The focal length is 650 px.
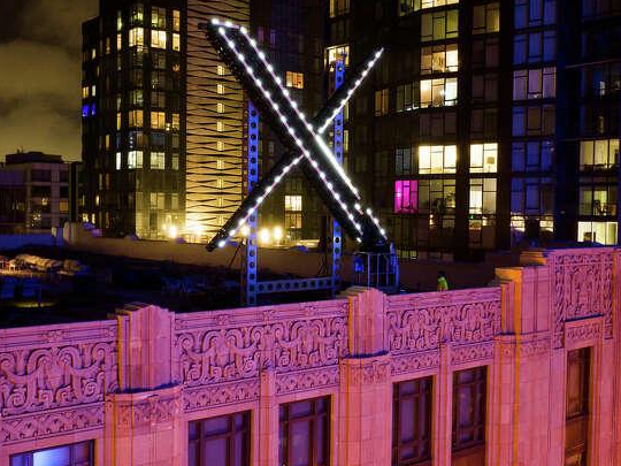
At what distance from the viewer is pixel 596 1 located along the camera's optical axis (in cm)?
6195

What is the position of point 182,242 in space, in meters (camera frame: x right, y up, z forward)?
(-8.81, -0.64, 44.30)

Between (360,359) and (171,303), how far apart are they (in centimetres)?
795

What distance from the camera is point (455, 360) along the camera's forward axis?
18.9 meters

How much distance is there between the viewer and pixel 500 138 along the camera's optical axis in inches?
2570

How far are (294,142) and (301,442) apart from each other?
8.47 meters

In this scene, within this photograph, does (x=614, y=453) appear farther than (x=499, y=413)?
Yes

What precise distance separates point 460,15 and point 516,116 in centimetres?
1209

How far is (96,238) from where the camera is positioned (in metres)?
52.7

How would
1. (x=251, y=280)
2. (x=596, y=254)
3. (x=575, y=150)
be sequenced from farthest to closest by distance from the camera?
(x=575, y=150) > (x=596, y=254) > (x=251, y=280)

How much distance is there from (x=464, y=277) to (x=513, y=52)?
44.9 meters

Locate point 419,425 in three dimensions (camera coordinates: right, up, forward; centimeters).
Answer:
(306, -544, 1870)

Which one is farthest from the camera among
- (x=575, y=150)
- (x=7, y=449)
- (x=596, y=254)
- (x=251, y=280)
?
(x=575, y=150)

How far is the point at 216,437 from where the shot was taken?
14.8 m

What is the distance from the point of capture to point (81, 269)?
29.9m

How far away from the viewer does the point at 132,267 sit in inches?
1433

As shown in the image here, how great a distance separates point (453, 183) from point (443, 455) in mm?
51505

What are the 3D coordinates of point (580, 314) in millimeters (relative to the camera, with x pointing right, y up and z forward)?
(9019, -2745, 22503)

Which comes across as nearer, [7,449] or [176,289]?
[7,449]

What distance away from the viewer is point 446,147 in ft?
225

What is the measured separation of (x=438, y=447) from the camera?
1869 cm

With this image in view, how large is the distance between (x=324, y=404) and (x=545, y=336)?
819cm
